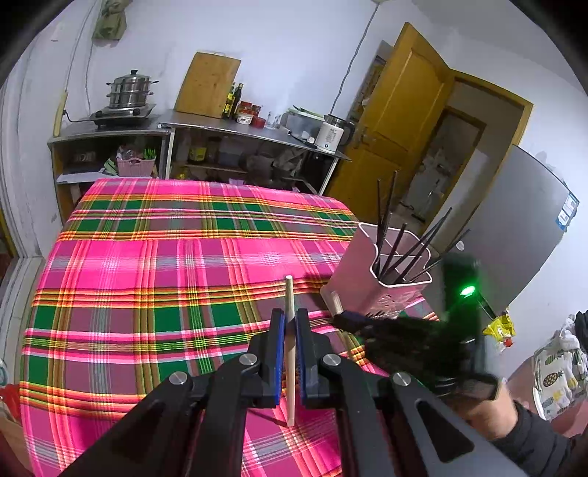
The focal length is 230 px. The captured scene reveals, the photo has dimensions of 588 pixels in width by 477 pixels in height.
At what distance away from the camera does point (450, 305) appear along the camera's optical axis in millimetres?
124

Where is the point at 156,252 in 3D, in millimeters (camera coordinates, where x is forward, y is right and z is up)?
(313, -215, 6)

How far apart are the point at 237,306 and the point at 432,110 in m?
2.144

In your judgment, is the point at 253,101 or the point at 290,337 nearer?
the point at 290,337

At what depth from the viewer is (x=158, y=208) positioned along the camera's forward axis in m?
0.396

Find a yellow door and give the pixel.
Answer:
(401, 121)

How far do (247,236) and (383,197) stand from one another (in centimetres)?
185.2

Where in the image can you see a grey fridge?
(522, 228)

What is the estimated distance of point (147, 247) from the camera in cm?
31.3

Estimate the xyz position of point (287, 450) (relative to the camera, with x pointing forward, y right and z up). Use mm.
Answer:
(176, -5, -209)

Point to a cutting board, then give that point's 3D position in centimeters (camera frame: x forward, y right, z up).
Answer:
(208, 84), at (104.6, -52.6, 108.6)

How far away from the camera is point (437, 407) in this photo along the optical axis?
47 mm

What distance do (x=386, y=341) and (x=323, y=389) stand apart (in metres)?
0.133

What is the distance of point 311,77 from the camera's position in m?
1.268

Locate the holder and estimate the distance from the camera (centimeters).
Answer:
(371, 283), 28.1 centimeters

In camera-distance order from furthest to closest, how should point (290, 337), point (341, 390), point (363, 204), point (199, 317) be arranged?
point (363, 204) > point (199, 317) > point (290, 337) > point (341, 390)

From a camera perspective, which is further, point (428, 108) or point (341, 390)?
point (428, 108)

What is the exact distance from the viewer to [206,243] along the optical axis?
0.370 meters

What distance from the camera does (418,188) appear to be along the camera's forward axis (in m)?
3.317

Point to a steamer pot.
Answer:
[131, 90]

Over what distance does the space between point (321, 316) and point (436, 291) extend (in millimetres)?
1093

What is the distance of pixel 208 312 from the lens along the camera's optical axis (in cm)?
27.9

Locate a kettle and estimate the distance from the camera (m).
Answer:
(333, 134), 1.214 m
